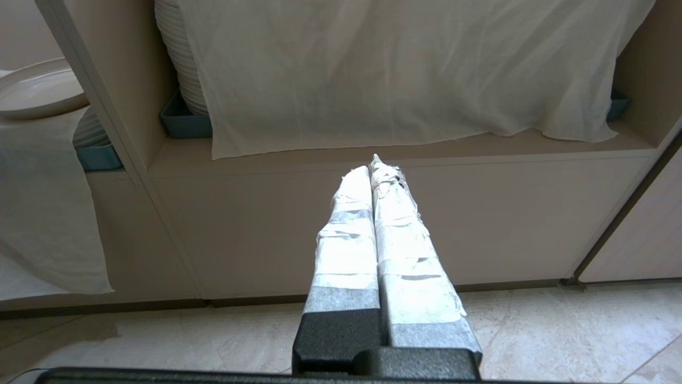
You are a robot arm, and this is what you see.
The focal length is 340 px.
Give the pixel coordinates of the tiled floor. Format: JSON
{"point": [533, 330]}
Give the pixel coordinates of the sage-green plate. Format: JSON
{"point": null}
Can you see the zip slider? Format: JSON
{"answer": false}
